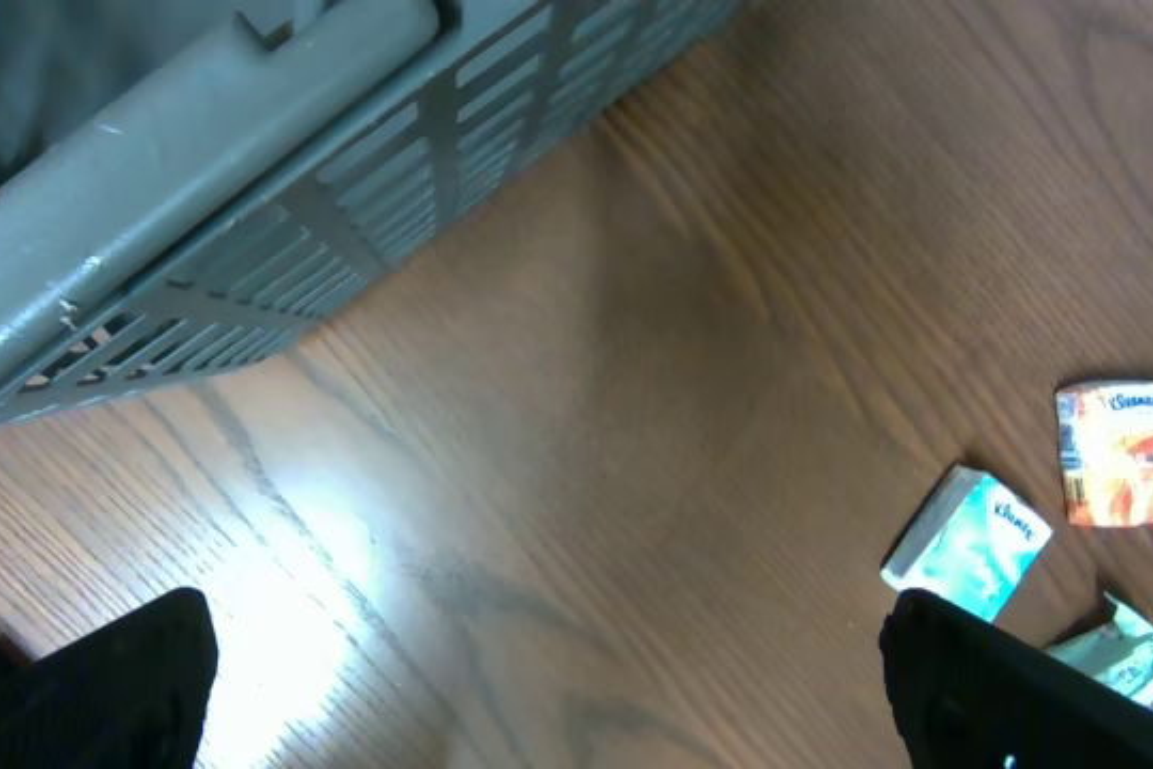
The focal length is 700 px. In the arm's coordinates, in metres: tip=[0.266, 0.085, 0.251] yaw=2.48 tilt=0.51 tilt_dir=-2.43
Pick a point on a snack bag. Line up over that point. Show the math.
Snack bag: at (1119, 415)
Where the gripper would land: (484, 473)
Error right in the picture ~ 0.325 m
Error up in the picture ~ 0.034 m
Picture right, in the arm's axes = (cos(yaw), sin(yaw)) = (cos(2.48), sin(2.48)) = (-0.789, 0.614)
Picture up, in the arm's axes = (-sin(yaw), cos(yaw)) = (-0.614, -0.789)
Move = error right * picture right + error up * picture up = 0.325 * (-0.789, 0.614) + 0.034 * (-0.614, -0.789) = (-0.277, 0.173) m
Target = tip + move = (0.266, 0.085) + (-0.277, 0.173) = (-0.011, 0.258) m
Length of the move = sqrt((-0.277)**2 + 0.173**2) = 0.327 m
Lined up to begin with (within 0.02 m)? 0.327 >= 0.02, so no
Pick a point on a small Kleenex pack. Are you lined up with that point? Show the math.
Small Kleenex pack: at (976, 535)
Where the gripper would land: (484, 473)
Error right in the picture ~ 0.247 m
Error up in the picture ~ -0.027 m
Picture right, in the arm's axes = (cos(yaw), sin(yaw)) = (cos(2.48), sin(2.48)) = (-0.789, 0.614)
Picture up, in the arm's axes = (-sin(yaw), cos(yaw)) = (-0.614, -0.789)
Move = error right * picture right + error up * picture up = 0.247 * (-0.789, 0.614) + (-0.027) * (-0.614, -0.789) = (-0.178, 0.173) m
Target = tip + move = (0.266, 0.085) + (-0.178, 0.173) = (0.088, 0.258) m
Length of the move = sqrt((-0.178)**2 + 0.173**2) = 0.248 m
Lined up (within 0.02 m)? 0.248 >= 0.02, so no
